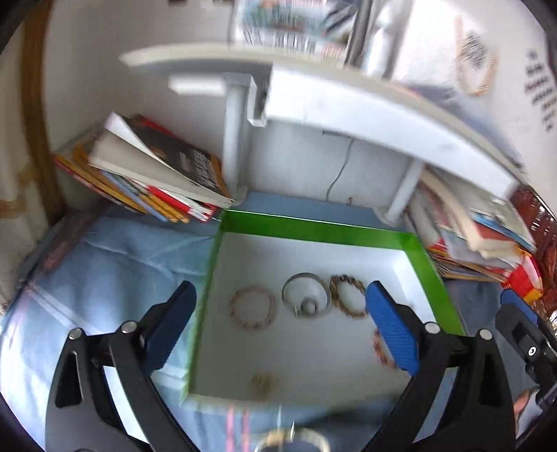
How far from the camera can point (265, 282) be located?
0.841 ft

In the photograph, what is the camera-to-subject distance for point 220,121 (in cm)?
35.2

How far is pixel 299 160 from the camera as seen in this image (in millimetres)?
414

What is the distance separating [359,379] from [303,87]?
0.262 metres

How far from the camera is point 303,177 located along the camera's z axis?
1.442 ft

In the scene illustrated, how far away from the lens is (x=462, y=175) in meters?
0.117

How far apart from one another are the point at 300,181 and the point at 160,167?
0.919 feet

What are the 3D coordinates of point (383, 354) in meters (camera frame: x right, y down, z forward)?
(0.124, 0.153, 0.205)

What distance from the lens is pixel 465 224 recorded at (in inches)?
9.55

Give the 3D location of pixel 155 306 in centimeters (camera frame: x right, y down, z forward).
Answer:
(-5.4, 3.5, 8.0)

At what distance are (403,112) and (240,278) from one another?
0.226 m

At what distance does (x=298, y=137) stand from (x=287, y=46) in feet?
0.715

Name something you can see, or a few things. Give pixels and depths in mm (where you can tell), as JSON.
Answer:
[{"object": "green box", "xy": [315, 230], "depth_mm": 268}, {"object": "silver bangle", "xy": [305, 296]}]

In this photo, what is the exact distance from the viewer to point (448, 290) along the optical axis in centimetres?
28.6

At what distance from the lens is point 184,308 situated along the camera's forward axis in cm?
9.3

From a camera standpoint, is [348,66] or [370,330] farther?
[370,330]

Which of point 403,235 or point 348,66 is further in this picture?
point 403,235

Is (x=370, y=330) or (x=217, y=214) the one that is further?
(x=217, y=214)
